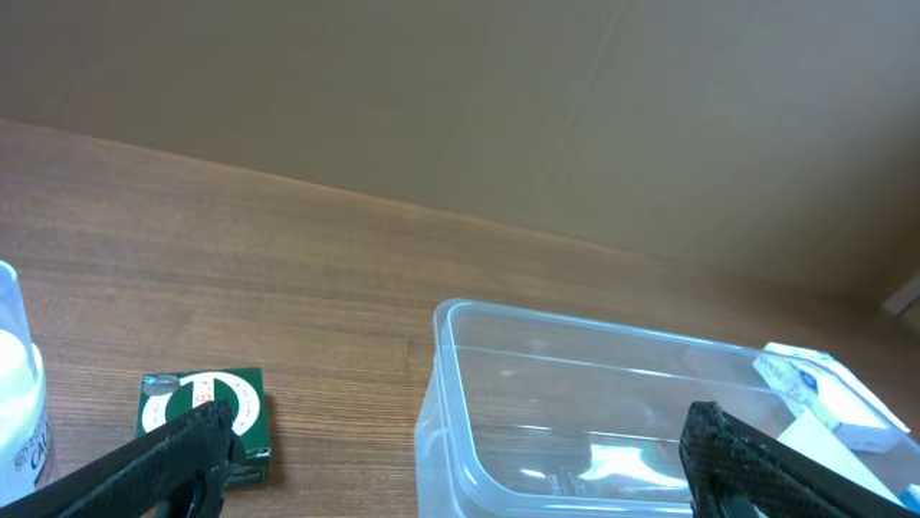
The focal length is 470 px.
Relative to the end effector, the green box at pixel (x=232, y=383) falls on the left.
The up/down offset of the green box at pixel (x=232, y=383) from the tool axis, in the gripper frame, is 0.109 m down.
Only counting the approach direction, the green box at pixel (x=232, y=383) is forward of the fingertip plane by 0.138 m.
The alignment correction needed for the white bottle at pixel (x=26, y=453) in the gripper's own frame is 0.144 m left and 0.054 m down.
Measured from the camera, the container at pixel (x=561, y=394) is 0.337 m away.
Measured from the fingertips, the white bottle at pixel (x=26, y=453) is 0.158 m away.
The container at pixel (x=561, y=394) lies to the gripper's right.
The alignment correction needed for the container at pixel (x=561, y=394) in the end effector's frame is 0.073 m right and 0.164 m down.
